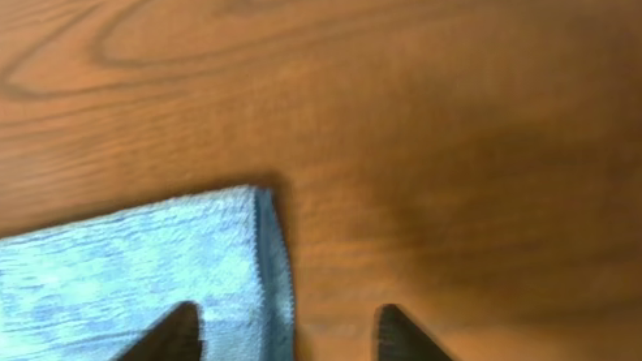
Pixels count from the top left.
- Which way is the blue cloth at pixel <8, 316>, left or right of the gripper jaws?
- Left.
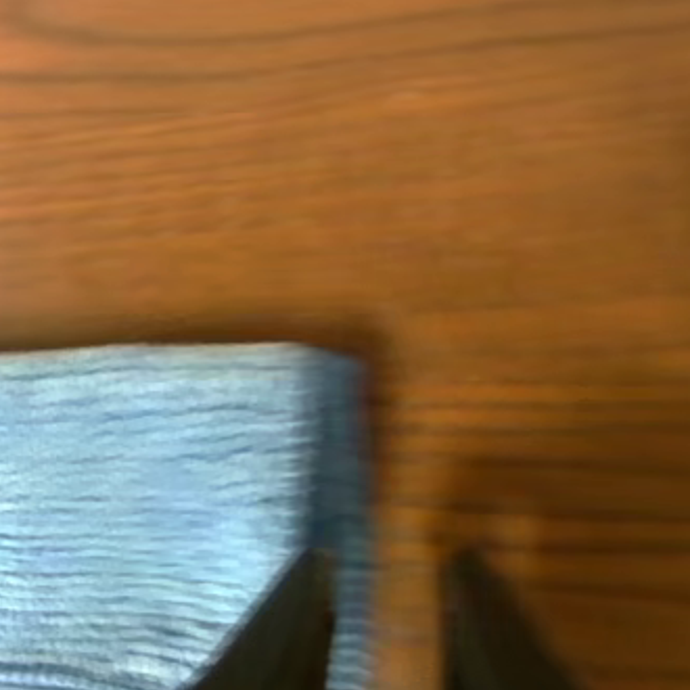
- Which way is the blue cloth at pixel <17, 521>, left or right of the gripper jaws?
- Left.
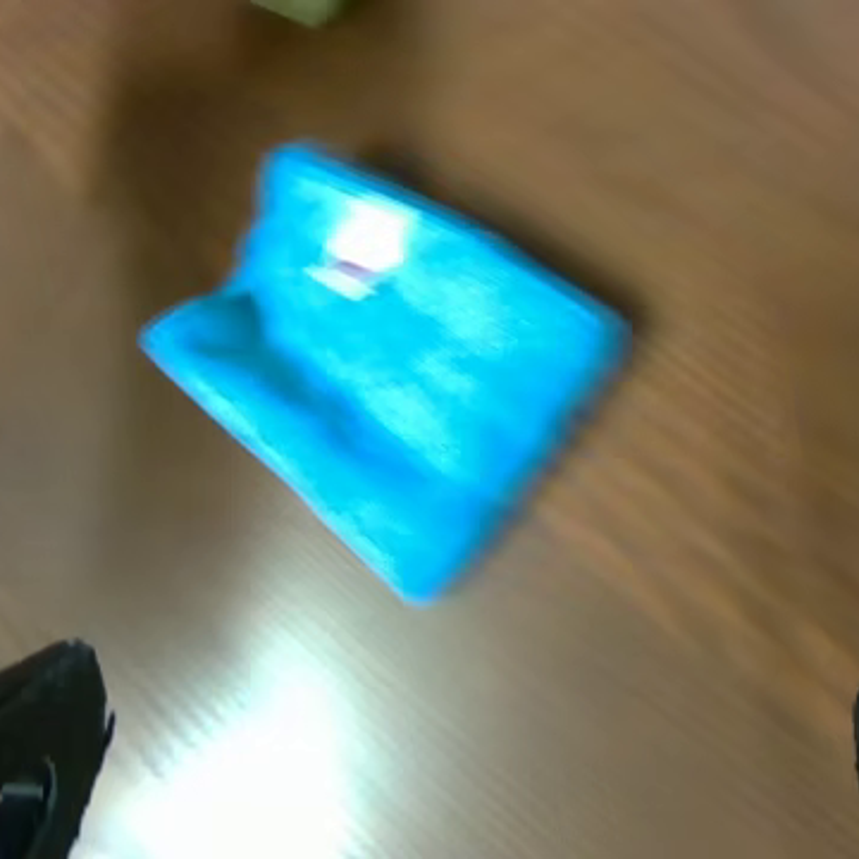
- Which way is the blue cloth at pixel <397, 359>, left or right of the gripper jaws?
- Left.
